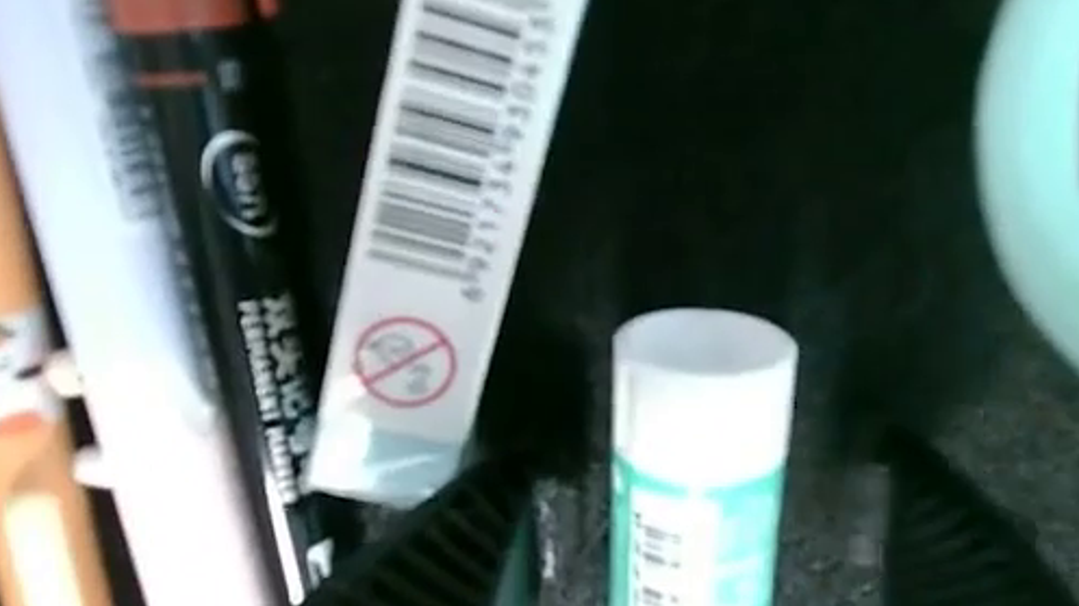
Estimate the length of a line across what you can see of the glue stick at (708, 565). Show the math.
Real span ≈ 1.9 cm
Edge pixels: (612, 563), (774, 568)
Span in the image = √((774 − 612)² + (568 − 563)²) = 162 px
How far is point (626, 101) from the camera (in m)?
0.116
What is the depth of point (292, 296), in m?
0.118
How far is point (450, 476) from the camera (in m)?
0.122
